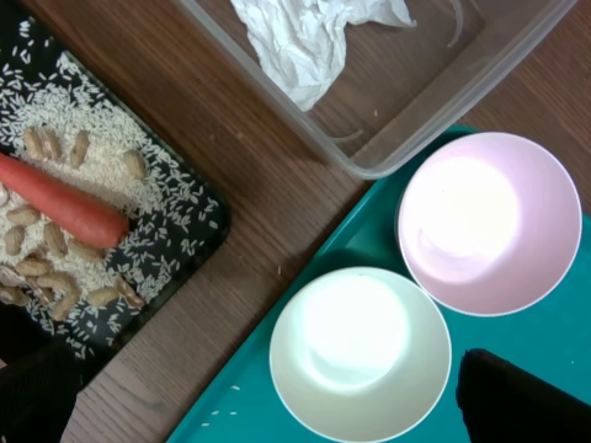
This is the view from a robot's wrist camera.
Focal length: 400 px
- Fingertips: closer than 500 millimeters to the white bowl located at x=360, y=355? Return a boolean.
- true
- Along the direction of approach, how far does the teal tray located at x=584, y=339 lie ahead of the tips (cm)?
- 16.6 centimeters
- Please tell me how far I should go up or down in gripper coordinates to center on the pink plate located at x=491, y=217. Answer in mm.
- down: 53 millimeters
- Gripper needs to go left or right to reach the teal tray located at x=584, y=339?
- right
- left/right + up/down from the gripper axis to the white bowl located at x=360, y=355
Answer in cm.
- right: 6.8 centimeters / down: 14.9 centimeters
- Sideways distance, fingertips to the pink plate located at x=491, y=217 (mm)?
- right: 164 millimeters
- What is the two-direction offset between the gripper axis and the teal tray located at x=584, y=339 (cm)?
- right: 24.4 centimeters / down: 14.4 centimeters
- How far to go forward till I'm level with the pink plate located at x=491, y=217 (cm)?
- 19.4 centimeters
